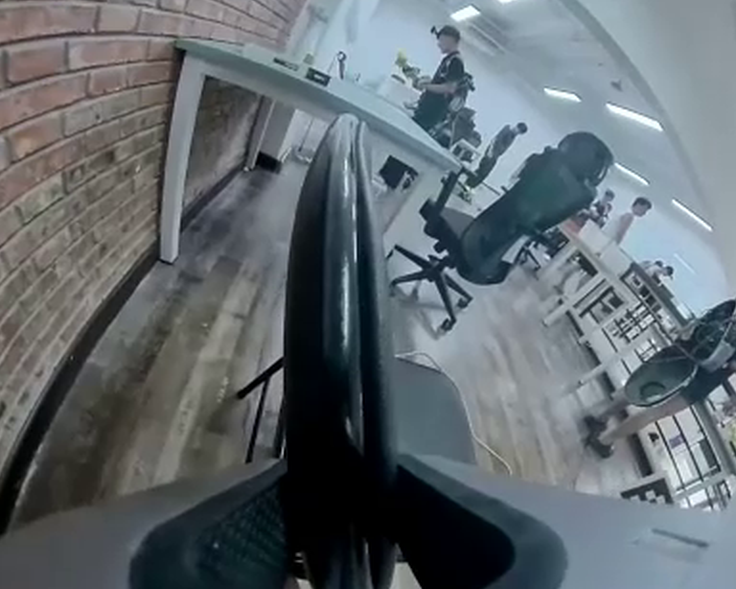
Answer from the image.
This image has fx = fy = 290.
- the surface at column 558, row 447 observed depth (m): 1.34
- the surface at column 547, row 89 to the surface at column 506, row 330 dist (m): 4.81
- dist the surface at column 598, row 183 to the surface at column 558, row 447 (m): 1.36
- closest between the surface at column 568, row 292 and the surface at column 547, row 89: surface at column 568, row 292
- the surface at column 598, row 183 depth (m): 1.00
